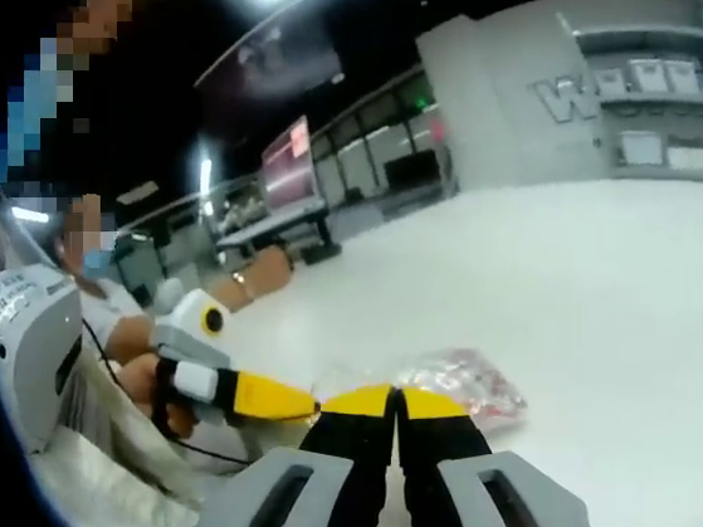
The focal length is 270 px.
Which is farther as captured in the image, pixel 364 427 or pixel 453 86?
pixel 453 86

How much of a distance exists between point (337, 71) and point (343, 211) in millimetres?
2120

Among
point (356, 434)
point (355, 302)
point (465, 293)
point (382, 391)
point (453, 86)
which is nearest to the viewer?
point (356, 434)

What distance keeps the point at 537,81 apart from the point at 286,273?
9.994ft

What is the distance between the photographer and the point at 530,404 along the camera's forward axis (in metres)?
0.119

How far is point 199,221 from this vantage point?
13.311 ft

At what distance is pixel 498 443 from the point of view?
0.347 feet

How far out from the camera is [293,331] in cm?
33.7

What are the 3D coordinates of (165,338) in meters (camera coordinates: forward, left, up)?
(0.167, 0.150, -0.058)

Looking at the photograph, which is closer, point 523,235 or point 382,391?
point 382,391

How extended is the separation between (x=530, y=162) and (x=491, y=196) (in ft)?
6.849

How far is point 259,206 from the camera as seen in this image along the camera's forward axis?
13.789ft

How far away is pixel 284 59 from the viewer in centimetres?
56.9

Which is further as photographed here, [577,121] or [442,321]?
[577,121]

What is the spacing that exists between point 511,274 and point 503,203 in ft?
1.739

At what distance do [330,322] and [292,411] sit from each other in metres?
0.197

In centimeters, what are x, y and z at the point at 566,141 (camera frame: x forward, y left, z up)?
(181.5, -211.7, 126.3)

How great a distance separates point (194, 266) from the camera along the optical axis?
3632 millimetres

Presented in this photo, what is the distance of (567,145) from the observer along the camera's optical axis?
1819mm

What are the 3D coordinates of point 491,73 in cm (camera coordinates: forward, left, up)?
(201.1, -140.5, 206.0)

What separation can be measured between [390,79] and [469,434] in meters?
4.175

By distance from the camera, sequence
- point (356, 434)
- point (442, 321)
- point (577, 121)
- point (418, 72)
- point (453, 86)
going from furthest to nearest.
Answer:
1. point (418, 72)
2. point (453, 86)
3. point (577, 121)
4. point (442, 321)
5. point (356, 434)

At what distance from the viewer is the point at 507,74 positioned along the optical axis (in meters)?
1.965
